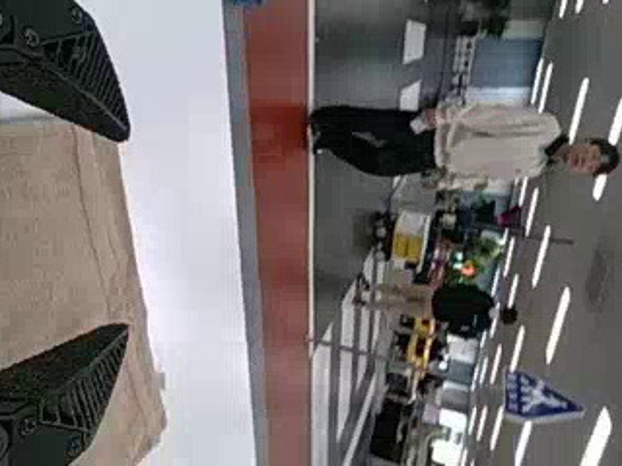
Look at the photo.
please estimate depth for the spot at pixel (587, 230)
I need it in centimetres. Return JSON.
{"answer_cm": 585.6}

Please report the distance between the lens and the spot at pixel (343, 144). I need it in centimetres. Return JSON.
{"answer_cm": 327.7}

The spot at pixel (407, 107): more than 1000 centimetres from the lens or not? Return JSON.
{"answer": false}

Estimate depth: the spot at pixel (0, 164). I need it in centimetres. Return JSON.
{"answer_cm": 24.5}

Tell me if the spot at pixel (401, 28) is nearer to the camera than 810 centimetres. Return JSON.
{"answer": true}

